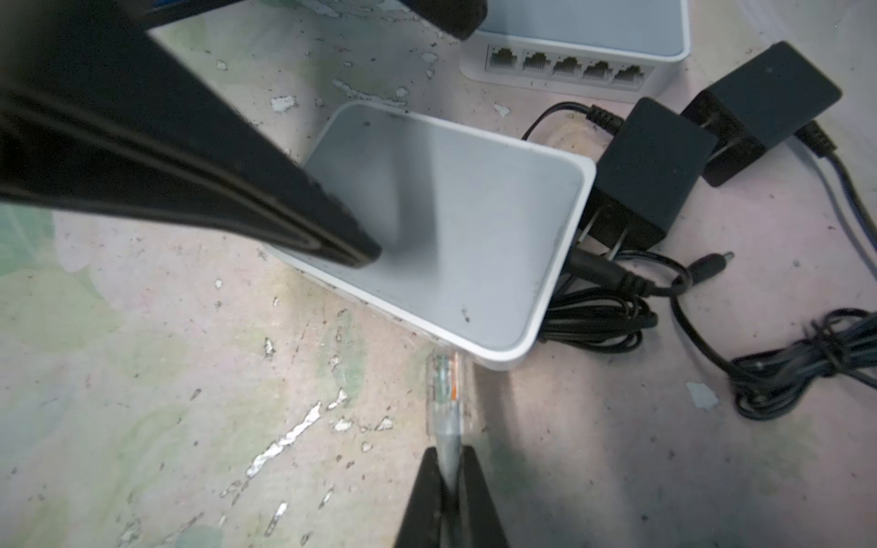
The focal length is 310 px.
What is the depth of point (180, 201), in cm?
6.4
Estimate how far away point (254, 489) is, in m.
0.11
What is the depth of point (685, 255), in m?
0.14
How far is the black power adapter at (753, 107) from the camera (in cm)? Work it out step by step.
Actual size ≈ 3.4 cm
Edge pixels: (730, 73), (778, 143)
Apparent size = sqrt((778 - 730)^2 + (143 - 73)^2) = 85 px
Distance = focal length * actual size / apparent size = 310 * 3.4 / 85 = 12.4 cm
